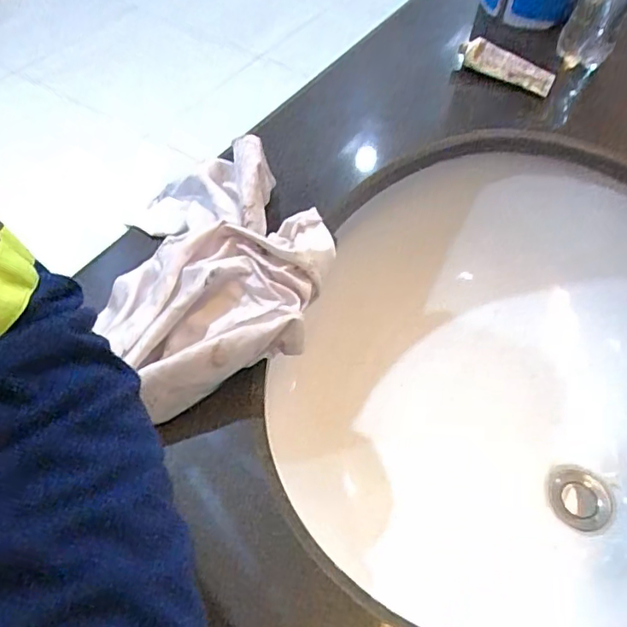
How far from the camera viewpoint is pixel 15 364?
174mm

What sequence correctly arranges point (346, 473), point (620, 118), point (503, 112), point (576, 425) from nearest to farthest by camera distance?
point (346, 473) → point (576, 425) → point (503, 112) → point (620, 118)

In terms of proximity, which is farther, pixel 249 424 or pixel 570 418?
pixel 570 418

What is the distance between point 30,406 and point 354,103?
2.600 ft

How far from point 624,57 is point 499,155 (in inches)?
8.70

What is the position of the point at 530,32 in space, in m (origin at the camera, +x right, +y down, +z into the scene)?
(0.243, -0.315, 0.619)

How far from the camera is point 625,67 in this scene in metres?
0.622

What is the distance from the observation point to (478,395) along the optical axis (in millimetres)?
561

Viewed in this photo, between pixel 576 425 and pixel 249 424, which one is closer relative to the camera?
pixel 249 424

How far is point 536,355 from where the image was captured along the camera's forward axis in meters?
0.558

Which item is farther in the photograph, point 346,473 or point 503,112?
point 503,112

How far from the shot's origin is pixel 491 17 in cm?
67.9

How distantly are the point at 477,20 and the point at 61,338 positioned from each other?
2.236 feet

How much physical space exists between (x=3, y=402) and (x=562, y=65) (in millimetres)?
635

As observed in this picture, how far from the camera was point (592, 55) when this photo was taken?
58.5cm

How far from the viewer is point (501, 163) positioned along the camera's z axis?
21.24 inches

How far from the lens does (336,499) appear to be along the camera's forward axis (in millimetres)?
472

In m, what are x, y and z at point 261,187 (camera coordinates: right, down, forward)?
(-0.038, -0.092, 0.402)

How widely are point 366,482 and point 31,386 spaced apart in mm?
356

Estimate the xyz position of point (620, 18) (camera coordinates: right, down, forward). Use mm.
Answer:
(304, -292, 545)

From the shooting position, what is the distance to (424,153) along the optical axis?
1.637 feet

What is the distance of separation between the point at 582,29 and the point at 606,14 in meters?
0.029

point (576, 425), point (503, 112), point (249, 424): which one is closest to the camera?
point (249, 424)
